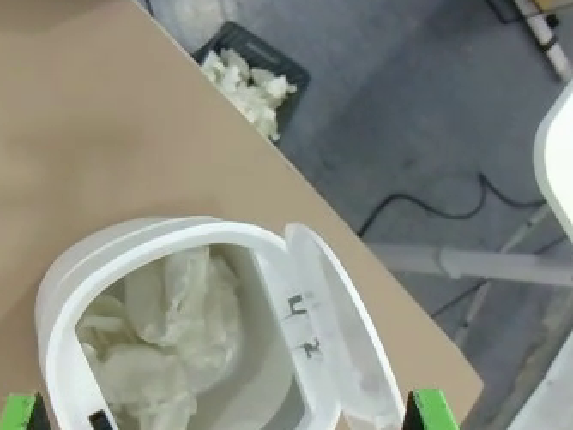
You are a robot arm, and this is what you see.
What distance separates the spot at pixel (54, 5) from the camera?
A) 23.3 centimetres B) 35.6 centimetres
B
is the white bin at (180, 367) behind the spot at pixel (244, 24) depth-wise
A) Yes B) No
B
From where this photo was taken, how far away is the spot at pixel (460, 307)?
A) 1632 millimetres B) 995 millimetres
A
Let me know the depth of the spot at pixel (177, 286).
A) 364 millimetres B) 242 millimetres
A
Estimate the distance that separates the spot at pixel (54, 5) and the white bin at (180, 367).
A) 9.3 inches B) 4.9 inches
A
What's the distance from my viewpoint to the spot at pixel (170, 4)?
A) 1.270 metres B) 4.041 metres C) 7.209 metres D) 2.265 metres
A
